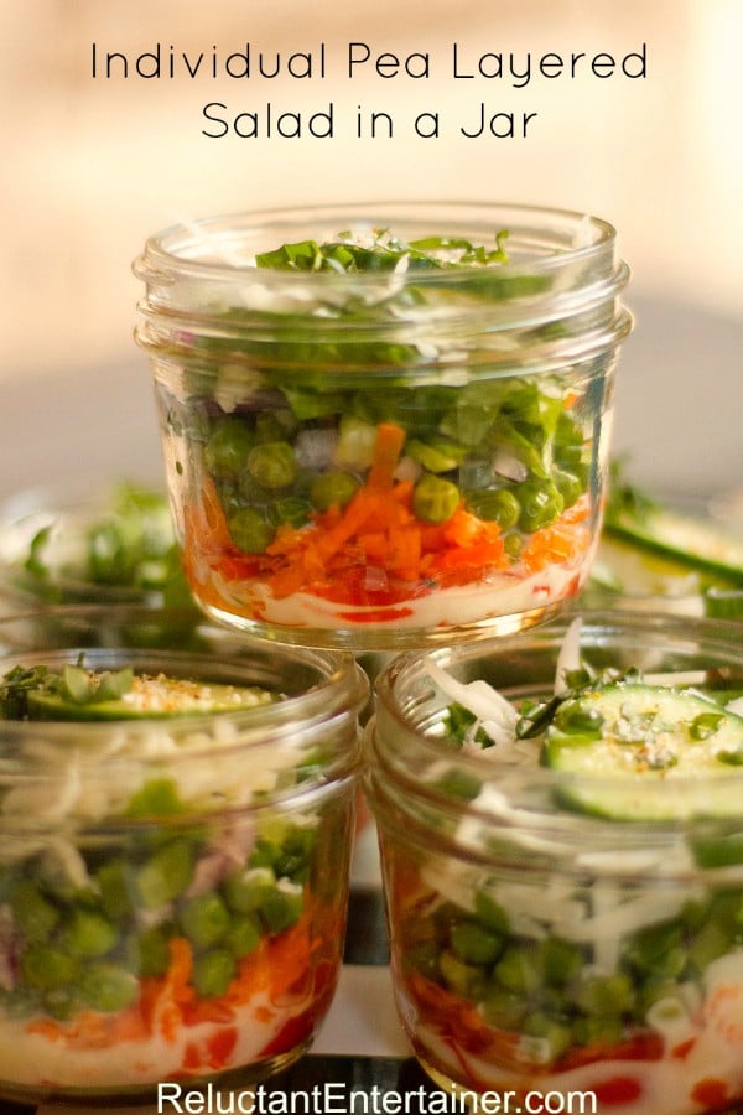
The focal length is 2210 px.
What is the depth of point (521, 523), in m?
0.379
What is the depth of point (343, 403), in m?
0.369
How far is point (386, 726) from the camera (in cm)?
37.4
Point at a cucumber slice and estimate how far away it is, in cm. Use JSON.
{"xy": [150, 700], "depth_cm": 38.2}
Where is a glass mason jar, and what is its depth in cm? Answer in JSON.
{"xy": [384, 414], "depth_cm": 36.8}
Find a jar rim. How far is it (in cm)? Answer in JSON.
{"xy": [360, 214], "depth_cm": 45.1}
